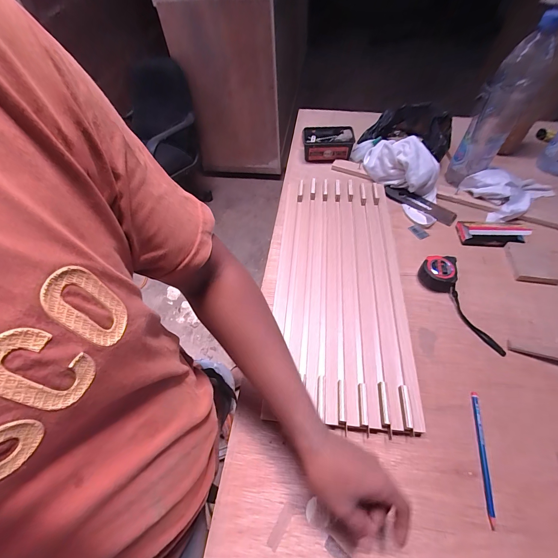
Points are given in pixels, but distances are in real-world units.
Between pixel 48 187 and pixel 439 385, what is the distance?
56.4 centimetres

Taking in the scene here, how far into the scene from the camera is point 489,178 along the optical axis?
711mm

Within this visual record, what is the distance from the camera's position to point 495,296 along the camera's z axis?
22.51 inches

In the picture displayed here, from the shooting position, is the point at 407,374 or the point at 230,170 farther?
the point at 230,170

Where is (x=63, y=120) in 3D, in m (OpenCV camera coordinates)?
(-0.121, -0.089, 0.162)

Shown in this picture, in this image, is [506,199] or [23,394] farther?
[506,199]

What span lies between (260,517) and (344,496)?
15.8 cm

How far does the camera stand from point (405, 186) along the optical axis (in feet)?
2.424

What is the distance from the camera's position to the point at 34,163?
6.04 inches

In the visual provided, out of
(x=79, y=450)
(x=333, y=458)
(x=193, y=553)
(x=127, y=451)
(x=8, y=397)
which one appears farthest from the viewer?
(x=193, y=553)

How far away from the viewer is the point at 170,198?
0.261m

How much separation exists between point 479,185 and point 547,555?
2.307ft

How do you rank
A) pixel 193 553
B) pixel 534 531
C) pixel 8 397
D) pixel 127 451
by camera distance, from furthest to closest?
pixel 193 553, pixel 534 531, pixel 127 451, pixel 8 397

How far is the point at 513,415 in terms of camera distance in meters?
0.449

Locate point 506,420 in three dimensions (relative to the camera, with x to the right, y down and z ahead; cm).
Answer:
(35.4, 21.9, 44.7)

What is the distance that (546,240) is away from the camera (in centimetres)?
64.7

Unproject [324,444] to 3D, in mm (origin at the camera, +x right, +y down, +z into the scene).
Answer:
(51, 188, 326)

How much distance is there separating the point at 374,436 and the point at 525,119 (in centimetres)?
95.4

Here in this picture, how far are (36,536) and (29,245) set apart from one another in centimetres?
17.6

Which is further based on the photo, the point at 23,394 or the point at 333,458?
the point at 333,458

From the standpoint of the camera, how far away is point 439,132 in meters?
0.747

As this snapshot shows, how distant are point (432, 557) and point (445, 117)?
36.67 inches

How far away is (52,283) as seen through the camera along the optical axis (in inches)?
6.20
